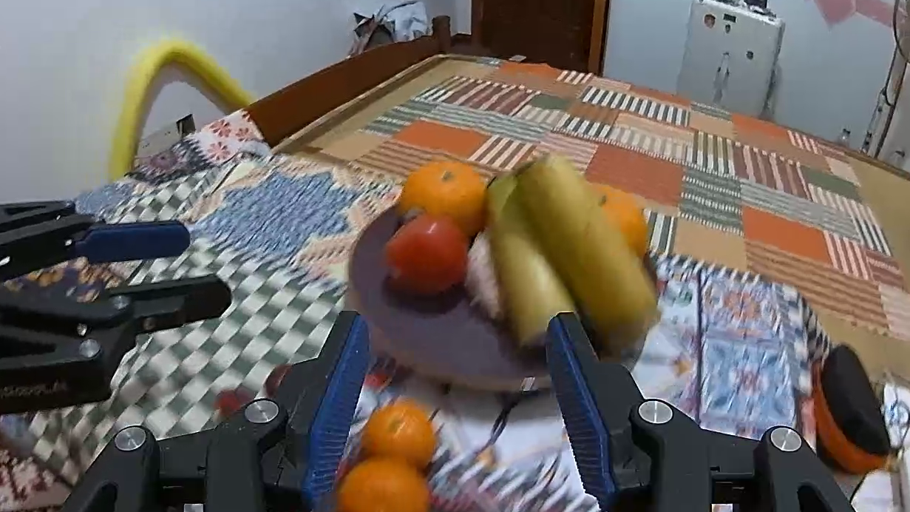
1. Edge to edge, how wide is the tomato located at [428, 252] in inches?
About 1.9 inches.
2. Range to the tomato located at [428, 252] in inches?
About 10.0 inches.
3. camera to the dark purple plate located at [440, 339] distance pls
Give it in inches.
About 9.7 inches.
